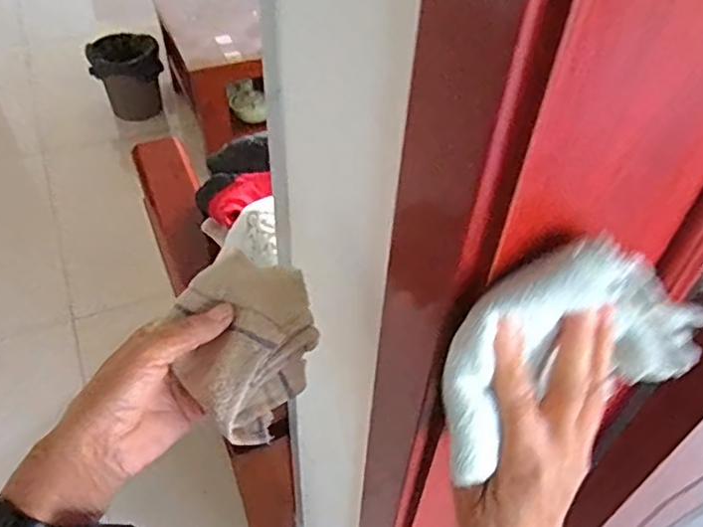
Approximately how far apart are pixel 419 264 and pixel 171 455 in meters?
1.197

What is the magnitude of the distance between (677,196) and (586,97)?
0.375ft

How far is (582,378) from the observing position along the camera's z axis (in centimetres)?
30.9

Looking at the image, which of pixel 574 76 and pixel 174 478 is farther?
pixel 174 478

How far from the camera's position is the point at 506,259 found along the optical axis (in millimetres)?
275

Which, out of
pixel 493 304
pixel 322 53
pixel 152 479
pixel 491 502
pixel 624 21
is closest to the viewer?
pixel 624 21

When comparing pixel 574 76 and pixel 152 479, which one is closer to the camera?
pixel 574 76

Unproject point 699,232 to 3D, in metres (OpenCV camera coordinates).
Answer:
(0.188, -0.017, 0.320)

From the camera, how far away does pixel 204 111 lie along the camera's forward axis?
227.6 cm

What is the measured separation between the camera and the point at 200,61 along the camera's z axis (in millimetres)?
1734

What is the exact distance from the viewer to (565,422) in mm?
313

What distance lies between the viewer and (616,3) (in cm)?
19.2

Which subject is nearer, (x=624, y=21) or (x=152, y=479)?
(x=624, y=21)

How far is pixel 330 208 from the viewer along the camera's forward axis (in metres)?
0.622

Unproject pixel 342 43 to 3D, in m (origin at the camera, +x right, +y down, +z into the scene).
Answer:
(-0.007, -0.185, 0.518)

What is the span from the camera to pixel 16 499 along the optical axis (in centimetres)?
34.7

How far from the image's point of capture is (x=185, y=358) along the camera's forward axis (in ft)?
1.337

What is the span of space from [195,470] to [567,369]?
4.074 ft

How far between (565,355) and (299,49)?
337 mm

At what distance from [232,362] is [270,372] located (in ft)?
0.080

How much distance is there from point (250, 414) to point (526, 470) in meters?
0.179

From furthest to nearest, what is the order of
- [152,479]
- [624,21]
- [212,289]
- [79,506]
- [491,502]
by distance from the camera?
[152,479], [212,289], [79,506], [491,502], [624,21]

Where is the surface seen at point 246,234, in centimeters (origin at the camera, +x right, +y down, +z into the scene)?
(-13.9, -3.9, 82.9)
